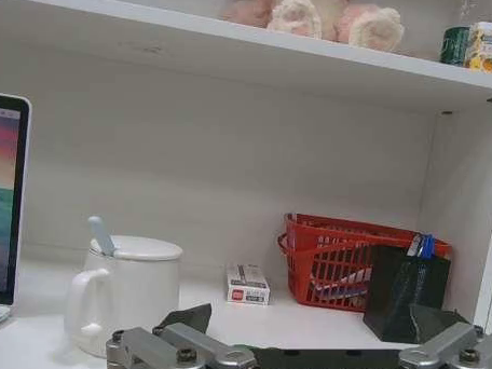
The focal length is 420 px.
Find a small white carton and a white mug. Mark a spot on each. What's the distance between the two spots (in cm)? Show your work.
Small white carton: pixel (247, 285), depth ≈ 58.7 cm
White mug: pixel (125, 290), depth ≈ 36.4 cm
Gap across the image ≈ 8.8 cm
Depth gap = 58.7 − 36.4 = 22.3 cm
Distance = √(gap across the image² + depth gap²) = √(8.8² + 22.3²) = 24.0 cm
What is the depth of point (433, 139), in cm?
76.5
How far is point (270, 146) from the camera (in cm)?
74.0
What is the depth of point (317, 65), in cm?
54.3
